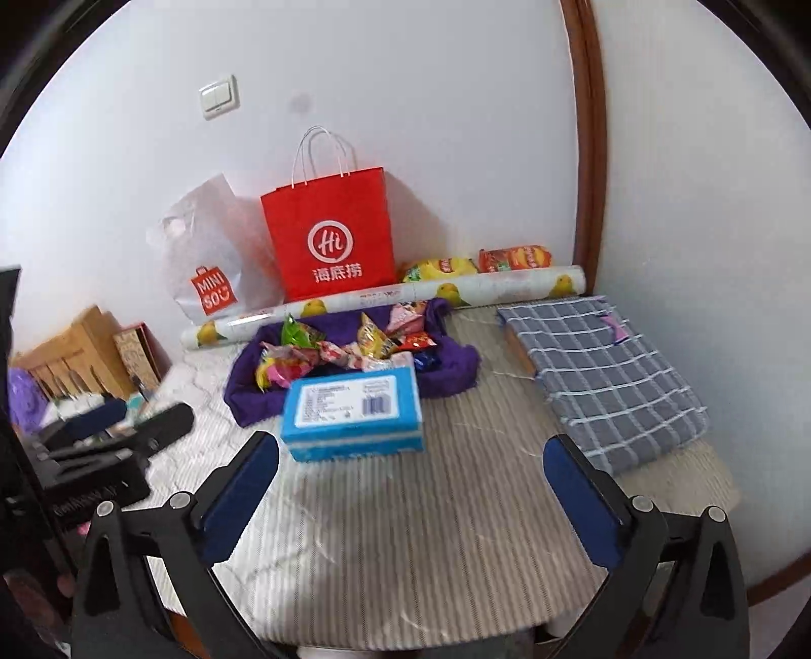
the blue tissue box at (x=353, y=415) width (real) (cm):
9.7
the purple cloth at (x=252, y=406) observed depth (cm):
38.6
